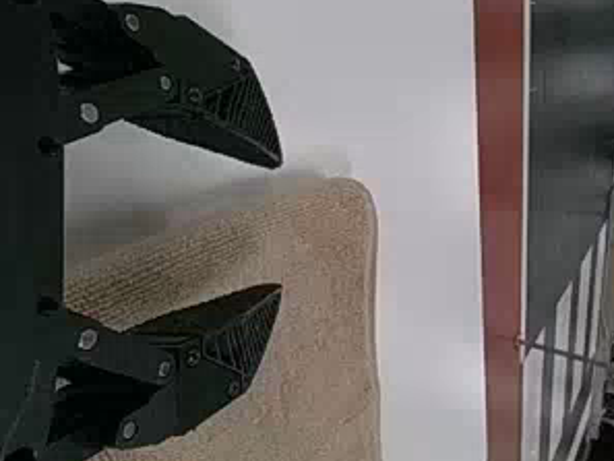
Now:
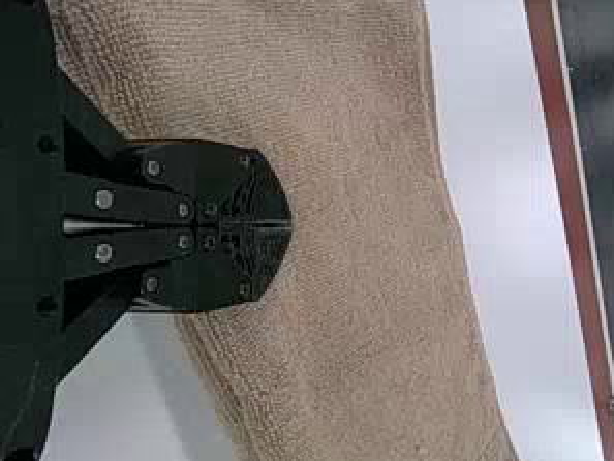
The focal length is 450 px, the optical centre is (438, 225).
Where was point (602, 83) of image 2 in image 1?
[562, 30]
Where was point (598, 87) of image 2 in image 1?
[557, 37]
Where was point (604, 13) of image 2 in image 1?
out of view
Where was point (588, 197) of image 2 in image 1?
[528, 140]
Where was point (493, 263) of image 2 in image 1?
[377, 84]
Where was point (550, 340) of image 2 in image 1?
[440, 203]
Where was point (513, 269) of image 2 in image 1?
[404, 104]
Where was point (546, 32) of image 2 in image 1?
out of view
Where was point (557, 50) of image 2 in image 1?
out of view
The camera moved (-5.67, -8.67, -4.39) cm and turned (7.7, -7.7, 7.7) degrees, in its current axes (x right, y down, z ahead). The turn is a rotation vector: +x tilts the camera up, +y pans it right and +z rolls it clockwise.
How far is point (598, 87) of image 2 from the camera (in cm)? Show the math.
Match in image 1: (557, 37)
Lens distortion: small
Corrected for the turn = (557, 37) rotated by (-7.7, 7.7, -7.7) degrees = (594, 81)
Shift in y = 81 - 87 = -6 px, too small to triangulate
Depth by eye: about 341.9 cm
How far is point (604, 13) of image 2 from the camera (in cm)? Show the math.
Match in image 1: out of view, so can't triangulate
Depth by eye: about 367.7 cm
